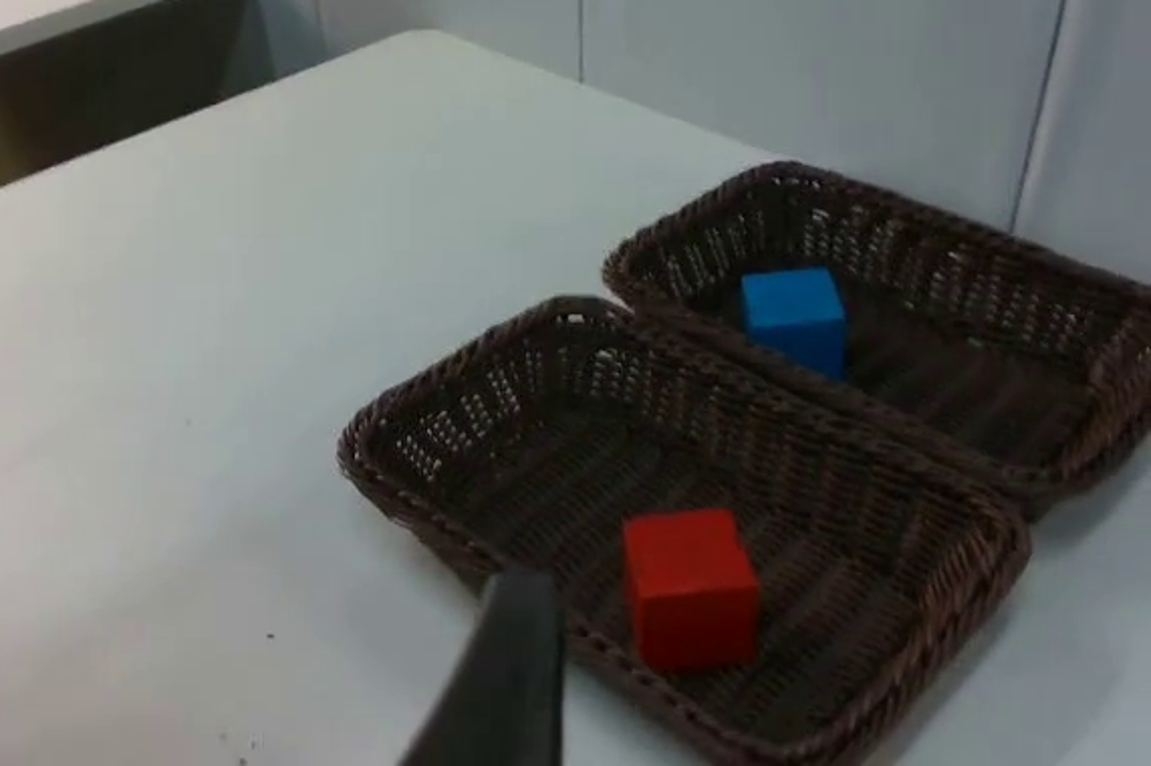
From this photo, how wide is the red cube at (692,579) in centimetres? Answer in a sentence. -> That'd be about 5.6 cm.
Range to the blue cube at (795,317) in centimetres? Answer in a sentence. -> I'd estimate 67.4 cm.
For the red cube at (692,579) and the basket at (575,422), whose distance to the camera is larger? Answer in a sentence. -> The basket is further away.
